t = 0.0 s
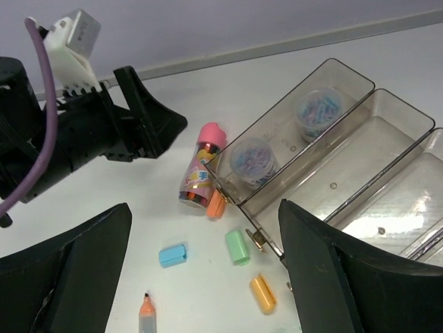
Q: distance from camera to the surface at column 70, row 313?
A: approx. 8.7 cm
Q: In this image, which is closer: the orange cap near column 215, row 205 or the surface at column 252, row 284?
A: the surface at column 252, row 284
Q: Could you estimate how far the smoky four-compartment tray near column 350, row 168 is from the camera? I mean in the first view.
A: approx. 39.7 cm
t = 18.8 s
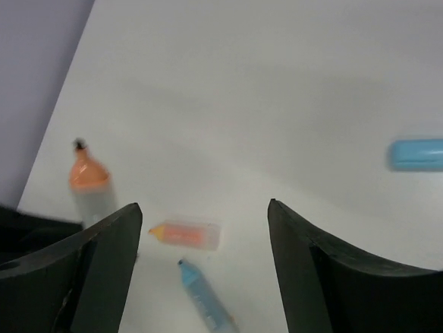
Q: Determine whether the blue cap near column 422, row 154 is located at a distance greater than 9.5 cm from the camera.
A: yes
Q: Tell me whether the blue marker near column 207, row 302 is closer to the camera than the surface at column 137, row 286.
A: yes
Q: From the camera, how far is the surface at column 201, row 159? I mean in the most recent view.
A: approx. 36.5 cm
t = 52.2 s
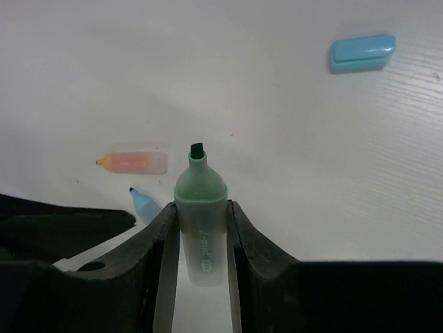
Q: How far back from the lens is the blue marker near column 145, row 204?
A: approx. 32.4 cm
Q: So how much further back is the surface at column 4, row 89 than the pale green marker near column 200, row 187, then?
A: approx. 33.4 cm
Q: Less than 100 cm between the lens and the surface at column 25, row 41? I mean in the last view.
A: yes
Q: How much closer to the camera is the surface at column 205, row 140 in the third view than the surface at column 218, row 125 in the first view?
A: 19.9 cm
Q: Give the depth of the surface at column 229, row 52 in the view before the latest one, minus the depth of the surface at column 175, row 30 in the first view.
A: -17.1 cm
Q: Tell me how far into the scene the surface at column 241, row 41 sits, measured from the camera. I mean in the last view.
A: approx. 28.2 cm
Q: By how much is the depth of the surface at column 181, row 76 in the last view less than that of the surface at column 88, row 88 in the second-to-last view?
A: 22.0 cm
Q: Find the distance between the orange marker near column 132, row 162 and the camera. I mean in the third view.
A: approx. 33.2 cm
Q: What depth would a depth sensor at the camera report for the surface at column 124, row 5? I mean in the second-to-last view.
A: approx. 52.3 cm
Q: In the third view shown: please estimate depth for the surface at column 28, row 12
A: approx. 42.7 cm
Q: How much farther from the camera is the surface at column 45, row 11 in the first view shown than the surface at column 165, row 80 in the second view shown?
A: 10.6 cm
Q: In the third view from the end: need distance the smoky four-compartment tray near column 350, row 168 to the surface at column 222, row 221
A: approx. 18.7 cm
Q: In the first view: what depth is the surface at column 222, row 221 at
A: approx. 43.0 cm
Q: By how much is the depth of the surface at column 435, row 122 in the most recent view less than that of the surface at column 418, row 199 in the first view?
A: 13.9 cm
